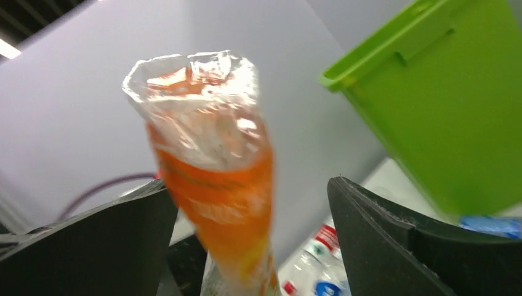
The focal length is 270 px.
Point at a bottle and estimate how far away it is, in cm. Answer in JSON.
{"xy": [316, 253], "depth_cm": 65.9}
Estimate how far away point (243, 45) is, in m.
0.825
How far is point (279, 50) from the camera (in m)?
0.852
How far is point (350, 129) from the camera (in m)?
0.911
